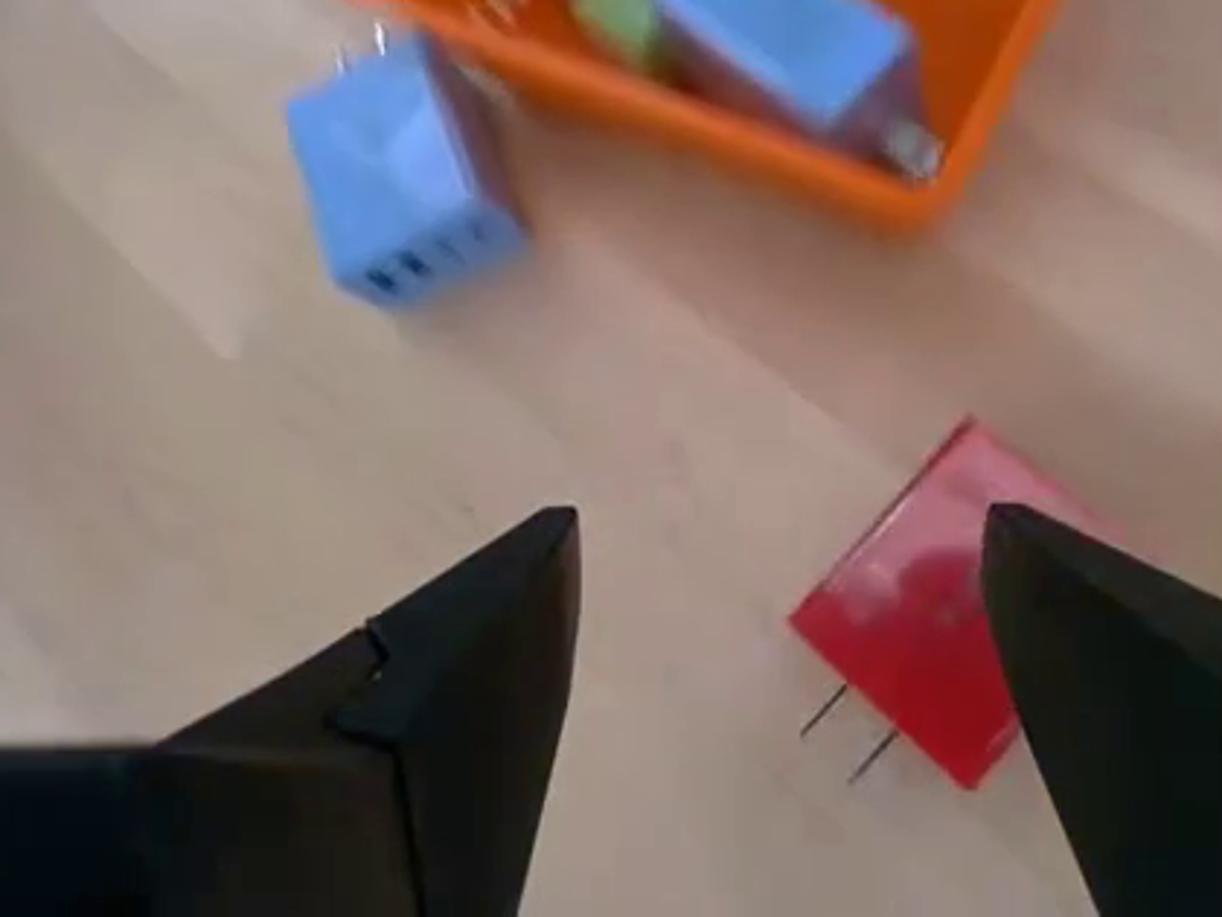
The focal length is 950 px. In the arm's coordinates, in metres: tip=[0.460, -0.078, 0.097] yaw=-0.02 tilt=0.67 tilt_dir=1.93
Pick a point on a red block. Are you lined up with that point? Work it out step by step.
Red block: pixel (947, 609)
Going straight down, the gripper lands at: (875, 585)
Error right in the image ≈ 0.013 m
Error up in the image ≈ -0.005 m
Image right, in the arm's axes = (cos(yaw), sin(yaw)) = (cos(-0.02), sin(-0.02)) = (1.000, -0.020)
Image up, in the arm's axes = (-sin(yaw), cos(yaw)) = (0.020, 1.000)
Move = error right * image right + error up * image up = 0.013 * (1.000, -0.020) + (-0.005) * (0.020, 1.000) = (0.013, -0.005) m
New position = tip + move = (0.460, -0.078) + (0.013, -0.005) = (0.473, -0.083) m
Length of the move = sqrt(0.013^2 + (-0.005)^2) = 0.014 m
Lined up (within 0.02 m)? 0.014 < 0.02, so yes
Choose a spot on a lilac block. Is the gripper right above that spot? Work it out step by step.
Lilac block: pixel (405, 161)
Going straight down, the gripper lands at: (875, 585)
Error right in the image ≈ -0.110 m
Error up in the image ≈ 0.104 m
Image right, in the arm's axes = (cos(yaw), sin(yaw)) = (cos(-0.02), sin(-0.02)) = (1.000, -0.020)
Image up, in the arm's axes = (-sin(yaw), cos(yaw)) = (0.020, 1.000)
Move = error right * image right + error up * image up = -0.110 * (1.000, -0.020) + 0.104 * (0.020, 1.000) = (-0.108, 0.106) m
New position = tip + move = (0.460, -0.078) + (-0.108, 0.106) = (0.352, 0.028) m
Length of the move = sqrt((-0.108)^2 + 0.106^2) = 0.151 m
Lined up (within 0.02 m)? 0.151 >= 0.02, so no
